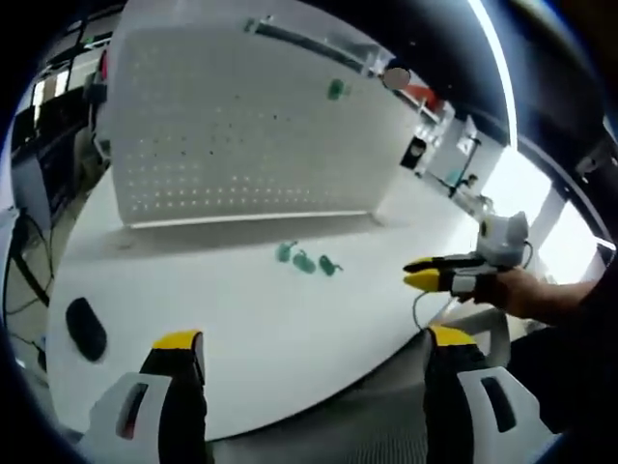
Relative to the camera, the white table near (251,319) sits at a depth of 277 millimeters.
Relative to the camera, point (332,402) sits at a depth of 209 millimeters.
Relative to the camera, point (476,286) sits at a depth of 195 millimeters.
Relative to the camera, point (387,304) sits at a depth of 384 millimeters.
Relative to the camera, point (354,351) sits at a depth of 283 millimeters.
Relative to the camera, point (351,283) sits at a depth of 401 millimeters.
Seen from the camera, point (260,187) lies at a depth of 412 millimeters.
